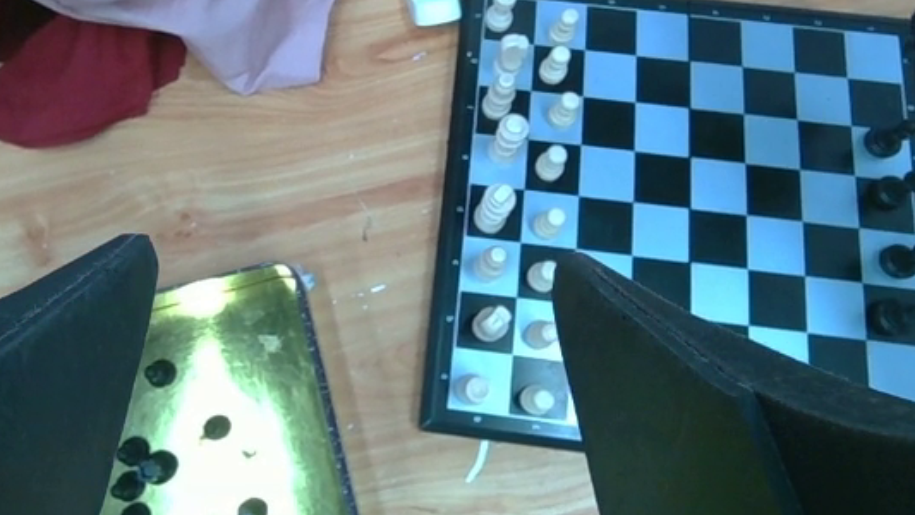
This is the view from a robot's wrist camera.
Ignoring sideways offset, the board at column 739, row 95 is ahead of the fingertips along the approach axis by 0.244 m.
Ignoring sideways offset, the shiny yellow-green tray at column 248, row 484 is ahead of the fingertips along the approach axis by 0.044 m.
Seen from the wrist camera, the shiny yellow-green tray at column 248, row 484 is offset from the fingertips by 0.058 m left.
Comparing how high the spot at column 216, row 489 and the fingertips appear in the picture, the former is lower.
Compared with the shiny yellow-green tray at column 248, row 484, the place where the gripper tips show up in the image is higher.
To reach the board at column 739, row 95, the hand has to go right.
